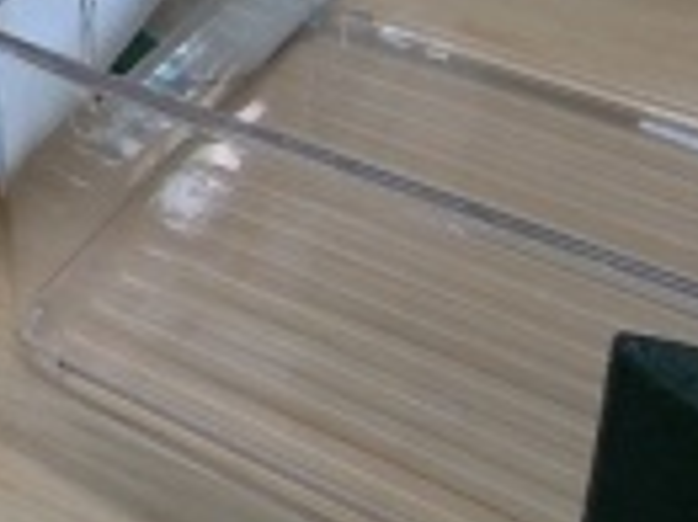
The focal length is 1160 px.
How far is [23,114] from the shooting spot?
18.6 cm

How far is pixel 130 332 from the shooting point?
0.777 ft

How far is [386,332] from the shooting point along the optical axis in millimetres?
248

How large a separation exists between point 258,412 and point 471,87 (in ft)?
0.412

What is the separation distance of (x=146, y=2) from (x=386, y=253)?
0.077 m

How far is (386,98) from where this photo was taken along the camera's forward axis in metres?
0.310

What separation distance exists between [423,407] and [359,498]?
2.7 cm

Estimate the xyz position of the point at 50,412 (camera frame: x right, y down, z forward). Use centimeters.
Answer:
(-5.8, 3.0, 22.1)

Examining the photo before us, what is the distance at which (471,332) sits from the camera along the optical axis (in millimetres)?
252

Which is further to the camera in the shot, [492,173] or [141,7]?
[492,173]

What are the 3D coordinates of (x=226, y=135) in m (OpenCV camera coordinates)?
(-0.018, -0.018, 0.168)

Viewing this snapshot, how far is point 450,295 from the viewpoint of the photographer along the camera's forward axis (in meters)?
0.259

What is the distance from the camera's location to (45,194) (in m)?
0.204

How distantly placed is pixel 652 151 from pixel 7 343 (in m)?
0.163

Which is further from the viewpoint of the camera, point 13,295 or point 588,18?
point 588,18

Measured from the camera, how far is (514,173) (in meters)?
0.294

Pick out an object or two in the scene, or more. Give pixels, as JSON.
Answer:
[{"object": "clear tray", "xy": [642, 221]}]

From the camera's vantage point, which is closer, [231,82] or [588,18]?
[231,82]
